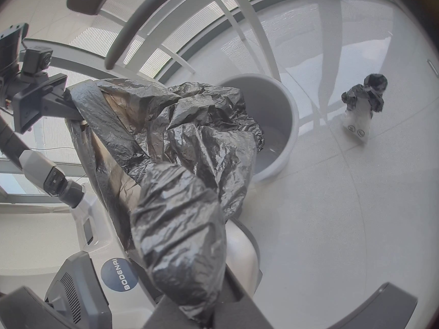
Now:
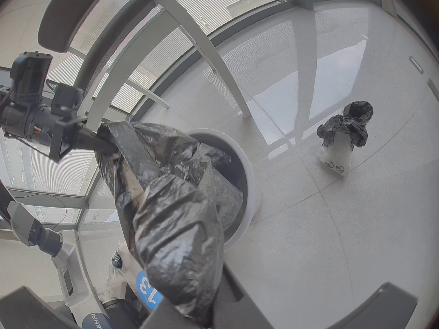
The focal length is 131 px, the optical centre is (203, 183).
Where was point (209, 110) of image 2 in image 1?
[238, 74]
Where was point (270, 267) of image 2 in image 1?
[292, 223]
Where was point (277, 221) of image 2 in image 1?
[302, 176]
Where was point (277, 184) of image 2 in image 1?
[303, 143]
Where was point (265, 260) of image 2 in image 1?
[288, 215]
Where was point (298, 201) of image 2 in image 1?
[322, 159]
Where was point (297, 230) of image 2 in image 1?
[321, 187]
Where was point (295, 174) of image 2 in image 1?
[320, 135]
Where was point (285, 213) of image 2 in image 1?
[310, 169]
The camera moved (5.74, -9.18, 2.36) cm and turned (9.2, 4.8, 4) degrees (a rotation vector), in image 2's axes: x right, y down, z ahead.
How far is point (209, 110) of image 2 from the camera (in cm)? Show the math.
In image 1: (238, 74)
Lens distortion: too large to triangulate
Depth by eye ≈ 51.8 cm
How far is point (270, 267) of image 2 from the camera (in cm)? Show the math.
In image 1: (292, 223)
Lens distortion: too large to triangulate
Depth by eye ≈ 33.0 cm
